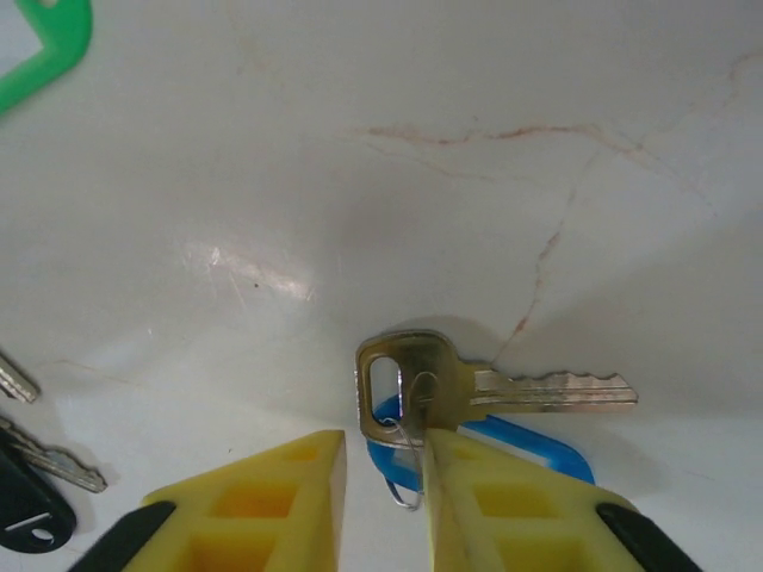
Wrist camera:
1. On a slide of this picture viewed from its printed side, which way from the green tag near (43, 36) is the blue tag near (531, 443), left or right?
Right
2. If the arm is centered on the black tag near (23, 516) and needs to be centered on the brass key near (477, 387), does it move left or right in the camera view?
Right
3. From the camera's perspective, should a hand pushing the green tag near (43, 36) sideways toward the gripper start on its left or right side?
Left
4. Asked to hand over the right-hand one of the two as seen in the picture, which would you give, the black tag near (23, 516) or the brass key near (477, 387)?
The brass key
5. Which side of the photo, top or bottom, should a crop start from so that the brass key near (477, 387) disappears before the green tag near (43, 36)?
Bottom
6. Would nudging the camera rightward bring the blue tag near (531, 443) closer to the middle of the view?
Yes
